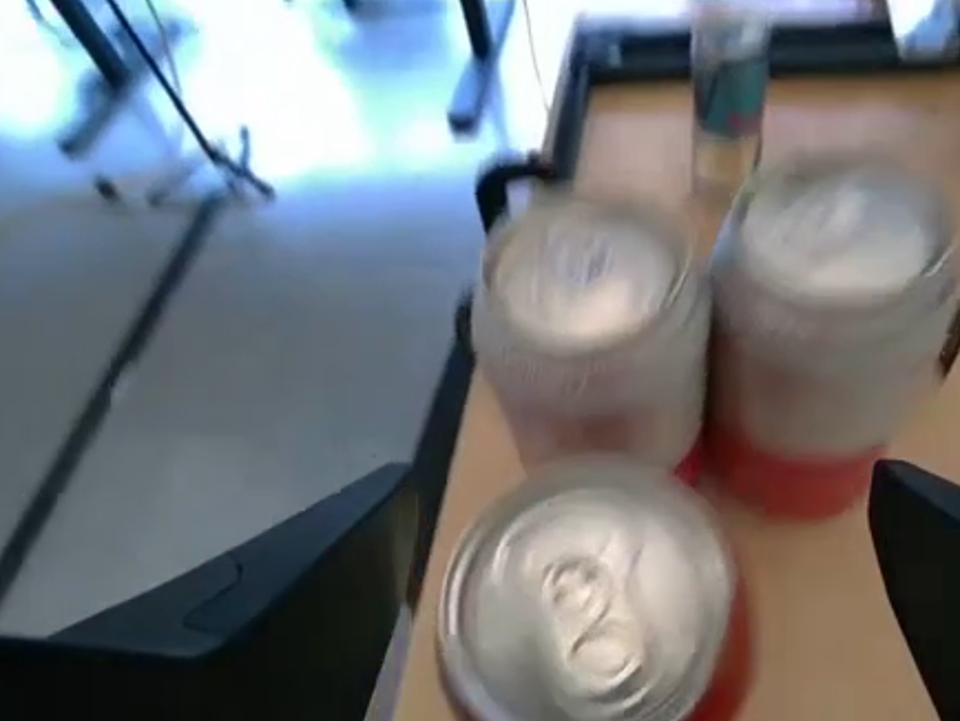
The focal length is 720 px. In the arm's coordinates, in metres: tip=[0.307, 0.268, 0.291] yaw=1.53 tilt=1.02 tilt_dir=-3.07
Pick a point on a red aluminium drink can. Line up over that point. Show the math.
Red aluminium drink can: at (593, 607)
Going straight down, the gripper lands at: (643, 574)
Gap right in the picture ≈ -0.010 m
Gap up in the picture ≈ -0.006 m
Picture right, in the arm's axes = (cos(yaw), sin(yaw)) = (cos(1.53), sin(1.53)) = (0.041, 0.999)
Picture up, in the arm's axes = (-sin(yaw), cos(yaw)) = (-0.999, 0.041)
Move = gap right × picture right + gap up × picture up = -0.010 × (0.041, 0.999) + (-0.006) × (-0.999, 0.041) = (0.006, -0.010) m
New position = tip + move = (0.307, 0.268) + (0.006, -0.010) = (0.313, 0.258) m
Distance to move = √(0.006² + (-0.010)²) = 0.012 m
Lined up before the move (within 0.02 m)? 0.012 < 0.02, so yes
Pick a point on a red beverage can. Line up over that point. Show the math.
Red beverage can: at (589, 317)
Going straight down, the gripper lands at: (643, 574)
Gap right in the picture ≈ -0.009 m
Gap up in the picture ≈ 0.063 m
Picture right, in the arm's axes = (cos(yaw), sin(yaw)) = (cos(1.53), sin(1.53)) = (0.041, 0.999)
Picture up, in the arm's axes = (-sin(yaw), cos(yaw)) = (-0.999, 0.041)
Move = gap right × picture right + gap up × picture up = -0.009 × (0.041, 0.999) + 0.063 × (-0.999, 0.041) = (-0.063, -0.006) m
New position = tip + move = (0.307, 0.268) + (-0.063, -0.006) = (0.244, 0.262) m
Distance to move = √((-0.063)² + (-0.006)²) = 0.063 m
Lined up before the move (within 0.02 m)? 0.063 ≥ 0.02, so no
